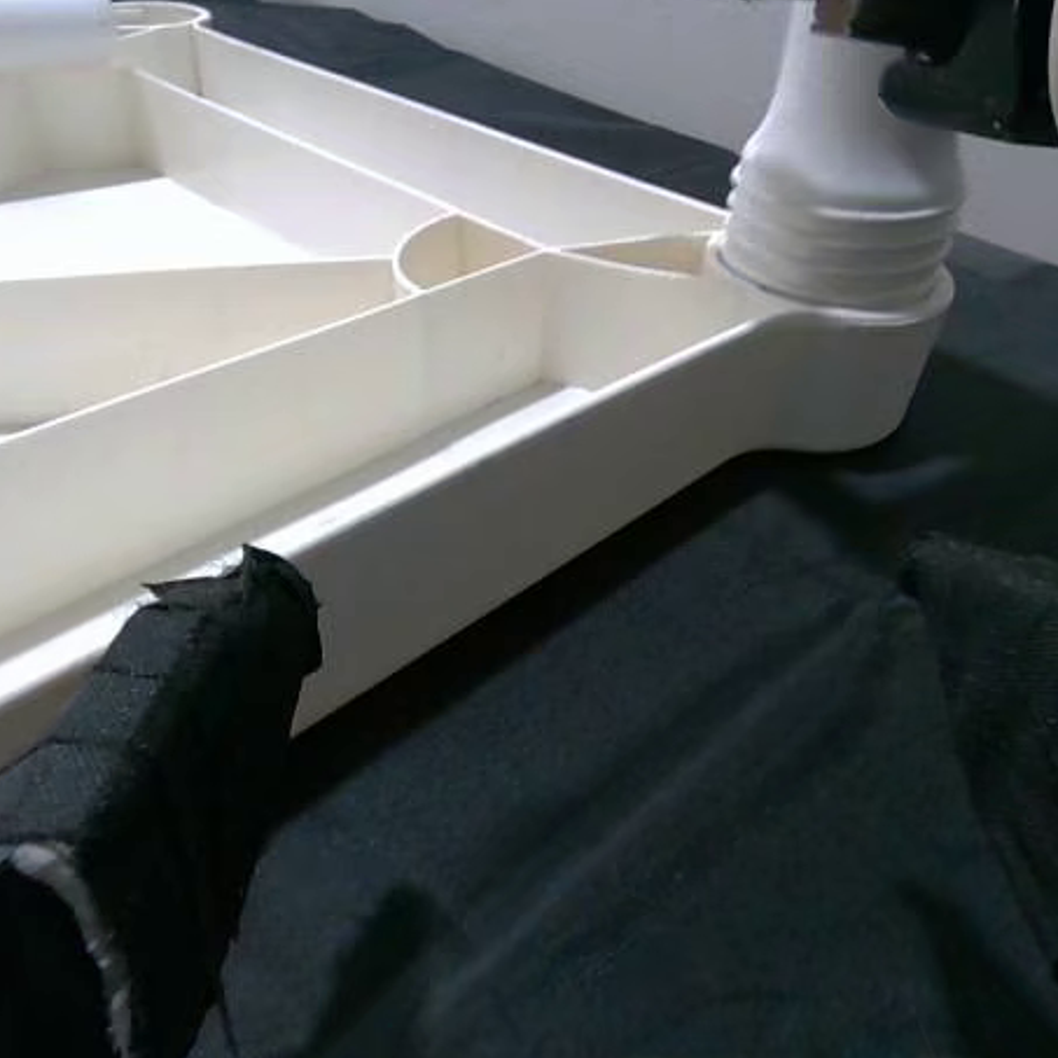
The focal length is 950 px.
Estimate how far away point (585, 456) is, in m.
0.186
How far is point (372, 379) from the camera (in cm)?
21.6
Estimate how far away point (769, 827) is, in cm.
16.0
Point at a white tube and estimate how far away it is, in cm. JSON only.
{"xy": [846, 199], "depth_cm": 21.4}
